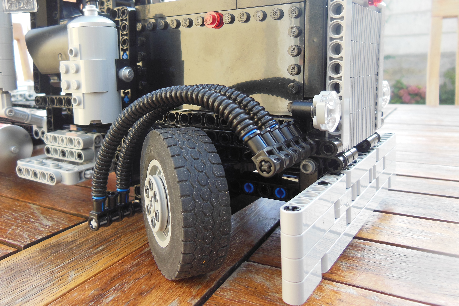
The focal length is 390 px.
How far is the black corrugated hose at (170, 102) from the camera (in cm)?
16.2
